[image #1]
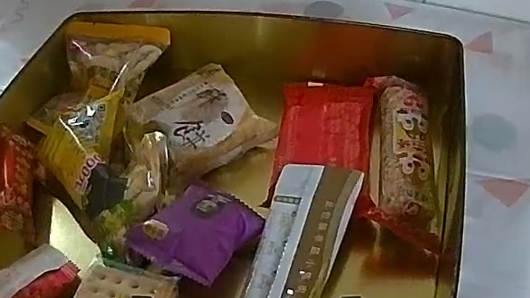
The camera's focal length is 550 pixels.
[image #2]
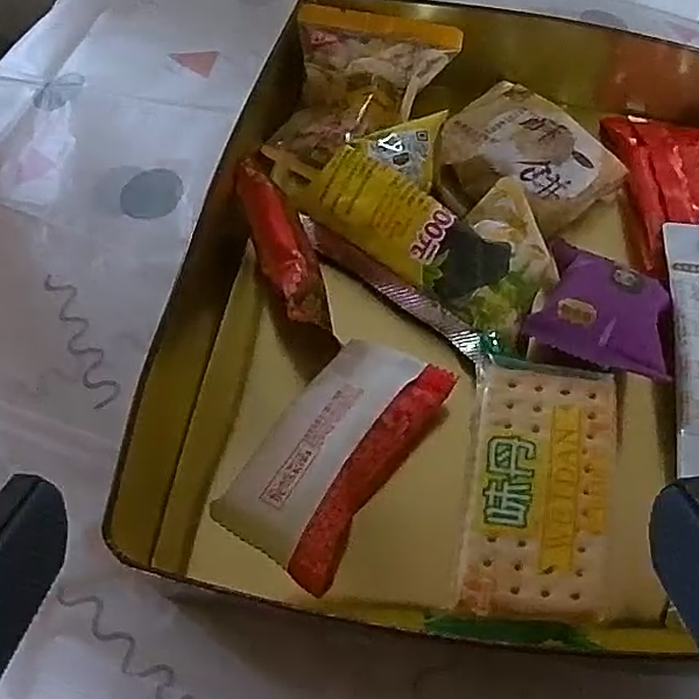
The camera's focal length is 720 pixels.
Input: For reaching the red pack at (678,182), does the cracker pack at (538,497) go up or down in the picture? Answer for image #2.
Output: up
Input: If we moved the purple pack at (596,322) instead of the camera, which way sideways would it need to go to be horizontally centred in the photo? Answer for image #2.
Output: left
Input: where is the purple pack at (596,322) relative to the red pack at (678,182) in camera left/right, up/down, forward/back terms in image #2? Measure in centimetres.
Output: 6.6 centimetres left; 6.0 centimetres down; 6.7 centimetres back
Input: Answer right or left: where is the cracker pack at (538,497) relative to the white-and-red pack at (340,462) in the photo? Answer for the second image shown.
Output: right
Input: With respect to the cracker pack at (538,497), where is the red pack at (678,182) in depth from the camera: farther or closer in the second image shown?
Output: farther
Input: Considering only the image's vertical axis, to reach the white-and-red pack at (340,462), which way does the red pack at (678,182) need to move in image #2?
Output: down
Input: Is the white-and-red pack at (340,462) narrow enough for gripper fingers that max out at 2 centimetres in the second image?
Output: no
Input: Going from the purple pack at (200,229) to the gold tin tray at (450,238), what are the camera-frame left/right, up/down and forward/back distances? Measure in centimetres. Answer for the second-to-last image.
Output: 11.8 centimetres right; 0.3 centimetres down; 2.2 centimetres back
